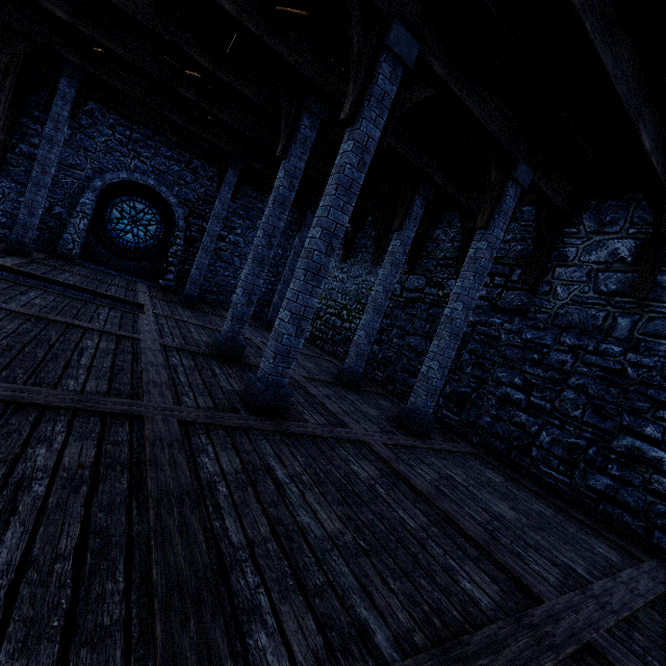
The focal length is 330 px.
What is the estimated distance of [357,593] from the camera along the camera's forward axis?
2.20 m

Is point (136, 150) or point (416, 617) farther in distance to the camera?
point (136, 150)

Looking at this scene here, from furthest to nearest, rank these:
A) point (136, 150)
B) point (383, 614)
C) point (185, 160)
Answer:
1. point (185, 160)
2. point (136, 150)
3. point (383, 614)

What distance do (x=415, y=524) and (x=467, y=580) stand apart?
63cm

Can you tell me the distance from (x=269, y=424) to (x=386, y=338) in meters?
7.42

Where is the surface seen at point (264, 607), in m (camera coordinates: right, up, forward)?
(-0.38, -1.54, 1.87)

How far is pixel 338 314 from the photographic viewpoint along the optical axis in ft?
46.9

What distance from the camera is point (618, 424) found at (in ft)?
18.6

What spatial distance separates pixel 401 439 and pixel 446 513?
2018mm

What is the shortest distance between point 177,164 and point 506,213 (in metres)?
12.4

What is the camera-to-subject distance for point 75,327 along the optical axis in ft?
17.4

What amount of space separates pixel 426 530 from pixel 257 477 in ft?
5.70

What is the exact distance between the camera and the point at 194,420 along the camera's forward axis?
12.0 ft

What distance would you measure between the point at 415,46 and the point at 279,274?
40.6 feet

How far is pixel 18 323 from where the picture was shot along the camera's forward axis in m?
4.61

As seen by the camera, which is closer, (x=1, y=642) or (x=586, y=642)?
(x=1, y=642)

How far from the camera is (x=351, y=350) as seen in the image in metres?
8.66

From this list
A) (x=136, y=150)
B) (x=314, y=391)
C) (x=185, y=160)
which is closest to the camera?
(x=314, y=391)

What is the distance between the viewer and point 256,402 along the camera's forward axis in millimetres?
4551

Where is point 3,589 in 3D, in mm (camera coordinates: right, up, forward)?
(-1483, -1155, 1499)

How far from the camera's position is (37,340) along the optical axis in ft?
14.0

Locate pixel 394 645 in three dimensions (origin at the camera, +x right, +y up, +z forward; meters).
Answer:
(0.36, -1.82, 1.94)

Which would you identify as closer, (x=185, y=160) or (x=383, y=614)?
(x=383, y=614)
